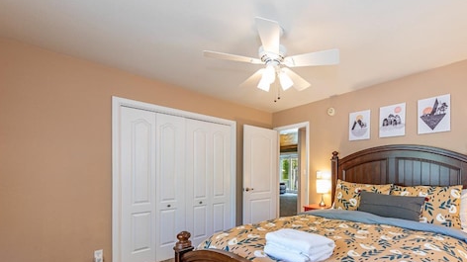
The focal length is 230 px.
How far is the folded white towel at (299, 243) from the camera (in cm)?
128.9
